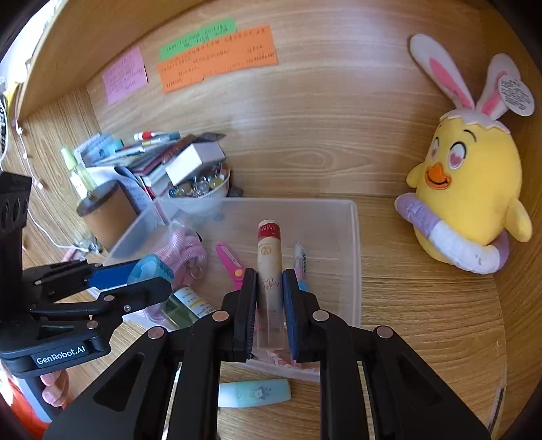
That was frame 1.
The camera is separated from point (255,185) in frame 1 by 36.9 cm.
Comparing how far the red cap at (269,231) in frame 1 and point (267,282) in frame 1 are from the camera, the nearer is point (267,282) in frame 1.
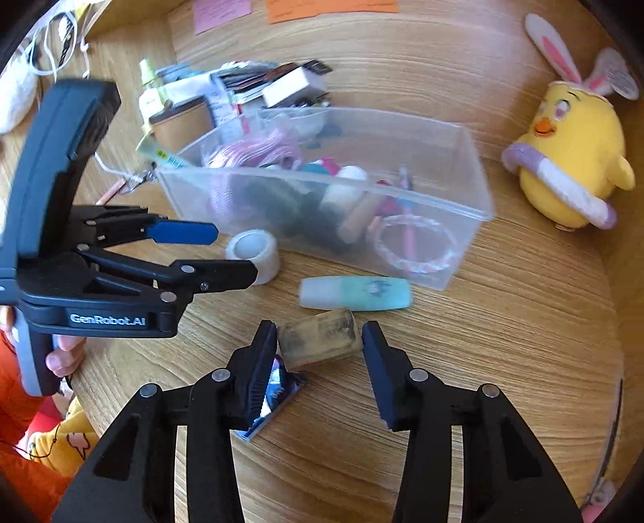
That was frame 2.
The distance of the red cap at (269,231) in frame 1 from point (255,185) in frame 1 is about 24.3 cm.
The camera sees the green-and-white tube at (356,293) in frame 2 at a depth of 15.4 cm.
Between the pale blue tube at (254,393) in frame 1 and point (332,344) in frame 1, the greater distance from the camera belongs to the pale blue tube at (254,393) in frame 1.
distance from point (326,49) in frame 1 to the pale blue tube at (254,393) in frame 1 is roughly 37.6 cm
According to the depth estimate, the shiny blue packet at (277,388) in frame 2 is 12.5 cm from the camera.
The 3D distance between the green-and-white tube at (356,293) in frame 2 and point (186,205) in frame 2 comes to 17.5 cm.
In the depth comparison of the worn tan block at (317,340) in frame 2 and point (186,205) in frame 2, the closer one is the worn tan block at (317,340) in frame 2.
